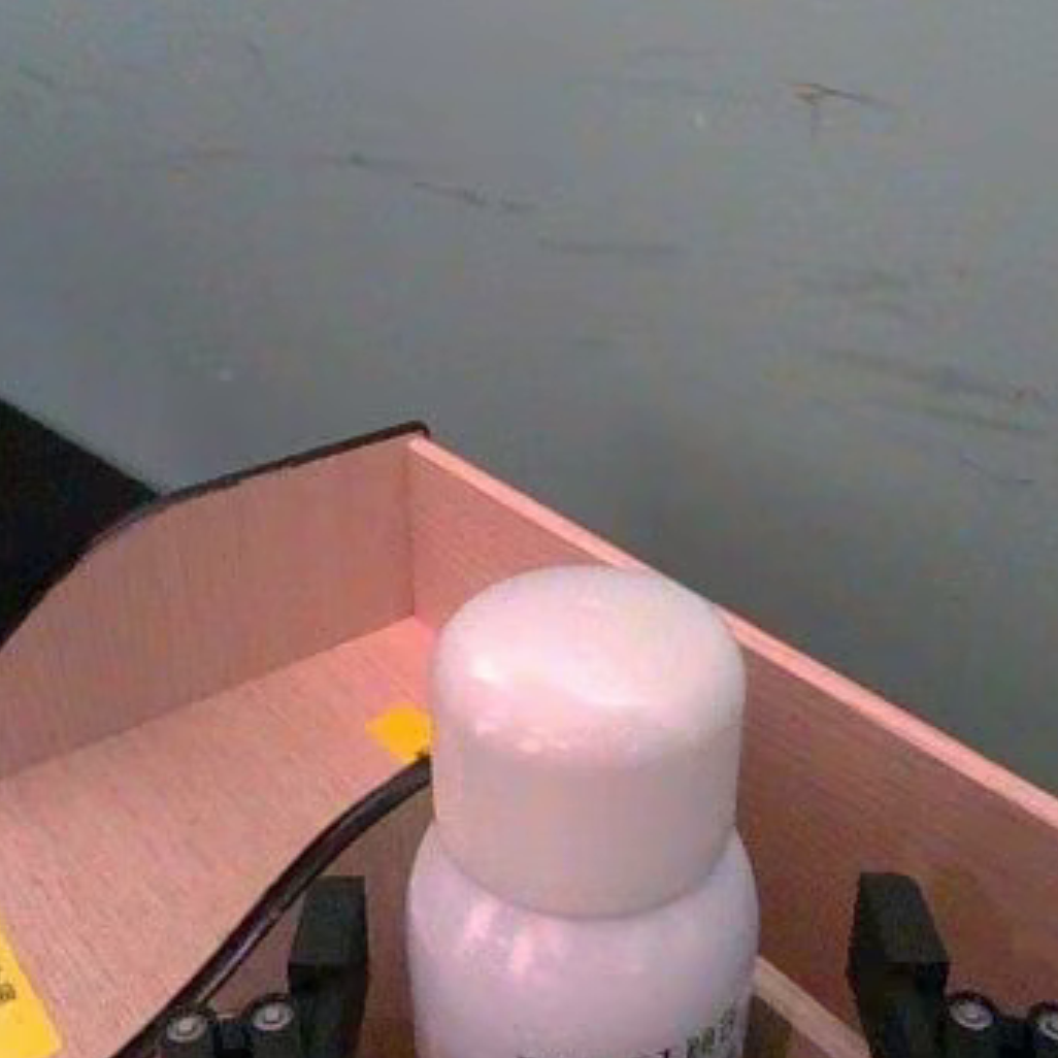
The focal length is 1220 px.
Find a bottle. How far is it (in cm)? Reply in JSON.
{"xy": [580, 901], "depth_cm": 13.2}
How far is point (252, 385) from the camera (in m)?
0.501
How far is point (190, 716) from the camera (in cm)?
29.8
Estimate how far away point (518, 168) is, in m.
0.354
